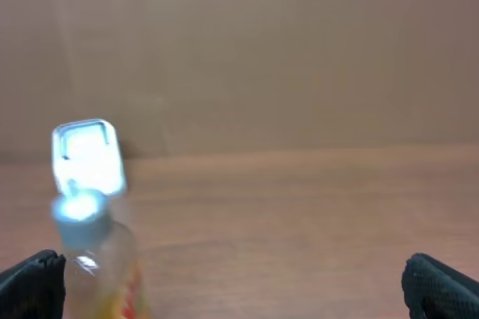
Query: How should I move — left/right, up/down — so the gripper aims at the yellow bottle? Round it.
Result: 3 in left / 4 in down
Query: By how much should the gripper move forward to bring its tips level with the yellow bottle? Round it.
Result: 3 in
